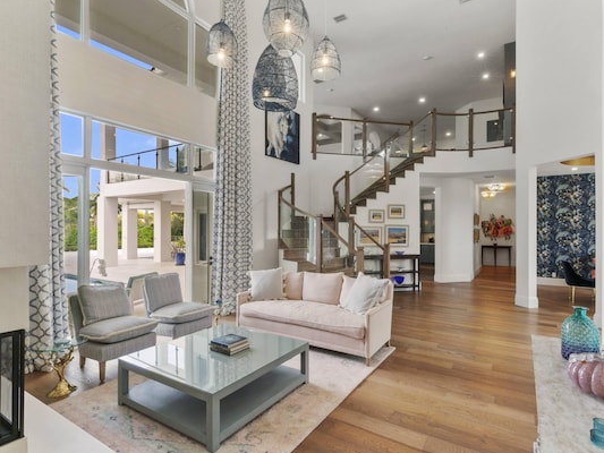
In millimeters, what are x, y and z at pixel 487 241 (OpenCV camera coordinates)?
(6576, 543, 11417)

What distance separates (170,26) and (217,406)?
5.42 m

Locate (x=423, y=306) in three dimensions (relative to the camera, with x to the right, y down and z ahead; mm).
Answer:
(2213, 1453, 5918)

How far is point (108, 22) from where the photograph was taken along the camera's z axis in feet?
14.4

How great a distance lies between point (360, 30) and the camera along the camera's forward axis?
730 centimetres

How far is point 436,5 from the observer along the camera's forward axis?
6368 millimetres

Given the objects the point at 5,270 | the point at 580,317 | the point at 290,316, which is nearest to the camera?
the point at 5,270

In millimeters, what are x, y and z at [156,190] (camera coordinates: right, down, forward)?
(-2700, -665, 6373)

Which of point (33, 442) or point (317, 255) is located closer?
point (33, 442)

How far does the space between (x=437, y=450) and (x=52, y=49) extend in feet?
15.8

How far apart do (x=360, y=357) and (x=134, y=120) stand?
13.4 ft

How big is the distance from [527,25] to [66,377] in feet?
27.1

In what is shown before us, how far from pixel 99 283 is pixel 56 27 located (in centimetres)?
283

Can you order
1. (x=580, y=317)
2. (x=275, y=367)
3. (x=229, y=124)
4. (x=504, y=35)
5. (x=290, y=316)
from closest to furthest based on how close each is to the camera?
(x=580, y=317), (x=275, y=367), (x=290, y=316), (x=229, y=124), (x=504, y=35)

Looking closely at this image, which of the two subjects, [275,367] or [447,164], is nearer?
[275,367]

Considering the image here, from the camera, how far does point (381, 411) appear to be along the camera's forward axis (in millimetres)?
2557

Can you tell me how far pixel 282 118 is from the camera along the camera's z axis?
23.3ft

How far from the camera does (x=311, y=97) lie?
8037 mm

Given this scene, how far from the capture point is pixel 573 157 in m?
4.79

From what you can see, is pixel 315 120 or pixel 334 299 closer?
pixel 334 299

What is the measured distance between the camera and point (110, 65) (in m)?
4.18

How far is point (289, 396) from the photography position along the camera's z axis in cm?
279

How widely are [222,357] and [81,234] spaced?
255 cm
